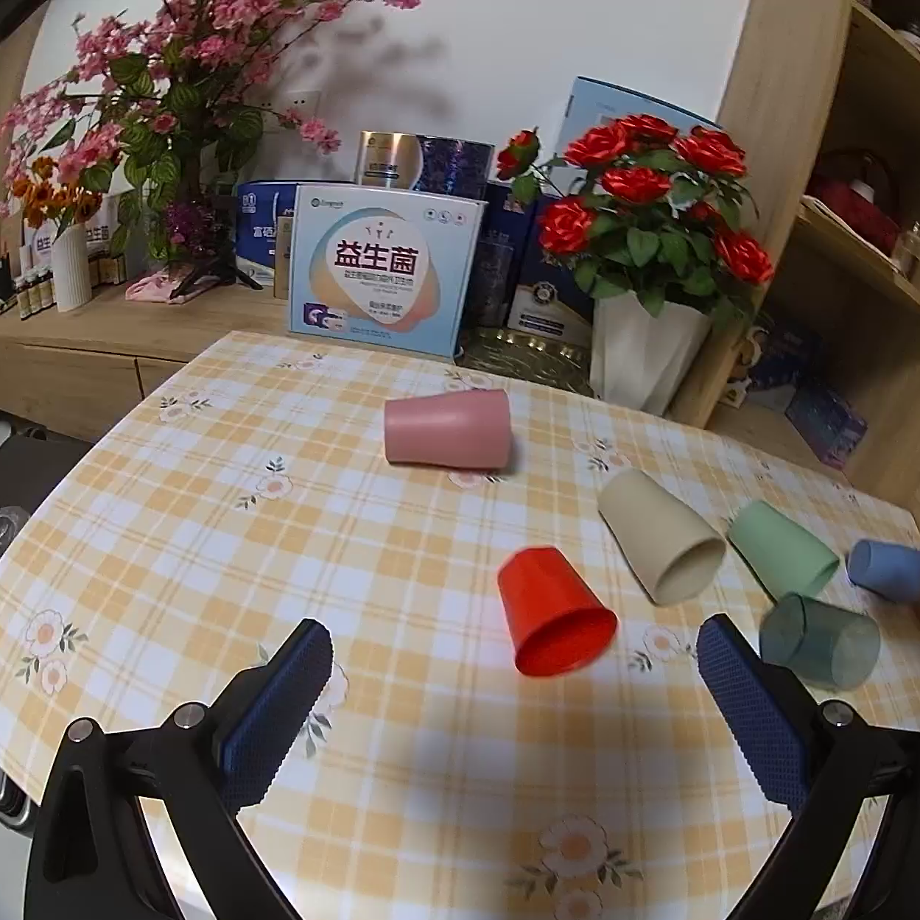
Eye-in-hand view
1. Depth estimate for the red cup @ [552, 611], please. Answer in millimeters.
about 241 millimeters
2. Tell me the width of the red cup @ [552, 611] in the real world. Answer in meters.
about 0.057 meters
